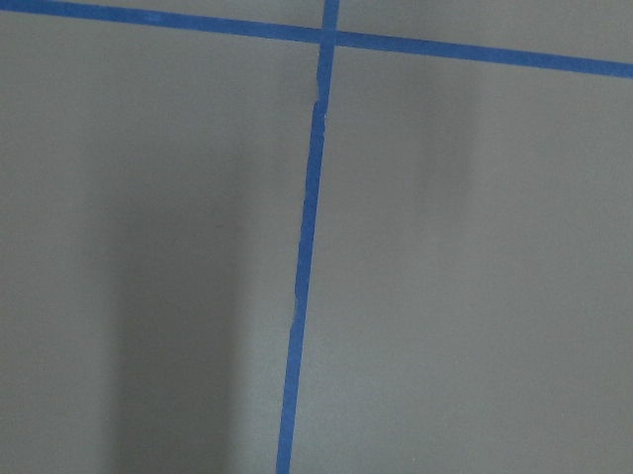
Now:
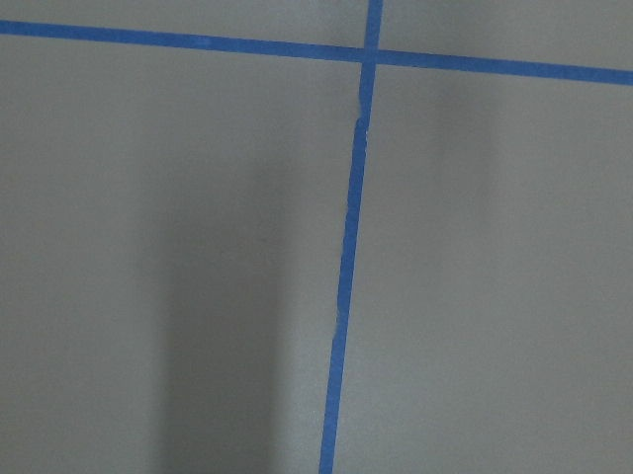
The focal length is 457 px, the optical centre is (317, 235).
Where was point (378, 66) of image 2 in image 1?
[336, 48]
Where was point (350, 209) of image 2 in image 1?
[308, 195]
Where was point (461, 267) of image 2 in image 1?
[420, 254]
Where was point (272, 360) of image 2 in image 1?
[228, 351]
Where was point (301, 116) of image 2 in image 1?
[257, 98]
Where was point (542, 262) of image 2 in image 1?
[499, 249]
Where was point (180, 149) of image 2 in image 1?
[129, 131]
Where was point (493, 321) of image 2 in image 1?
[451, 308]
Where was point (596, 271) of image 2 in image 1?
[552, 257]
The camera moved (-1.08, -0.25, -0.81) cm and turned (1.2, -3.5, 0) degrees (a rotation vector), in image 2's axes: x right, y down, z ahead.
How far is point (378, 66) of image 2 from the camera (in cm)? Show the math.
In image 1: (336, 48)
Lens distortion: small
With the camera's turn undone = (336, 48) rotated by (-1.2, 3.5, 0) degrees = (364, 58)
Disparity in x = 364 − 378 = -14 px
Pixels from centre = 364 − 317 = 47 px
Depth = (focal length × move right − pixels from centre × move ahead) / disparity = (457 × (-1.08) − 47 × (-0.81)) / (-14) = (-493.56 − (-38.07)) / (-14) = -455.49 / (-14) = 32.5 cm
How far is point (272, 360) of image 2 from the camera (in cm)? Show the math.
In image 1: (228, 351)
Lens distortion: small
With the camera's turn undone = (228, 351) rotated by (-1.2, 3.5, 0) degrees = (256, 360)
Disparity in x = 256 − 272 = -16 px
Pixels from centre = 256 − 317 = -61 px
Depth = (focal length × move right − pixels from centre × move ahead) / disparity = (457 × (-1.08) − (-61) × (-0.81)) / (-16) = (-493.56 − 49.41) / (-16) = -542.97 / (-16) = 33.9 cm
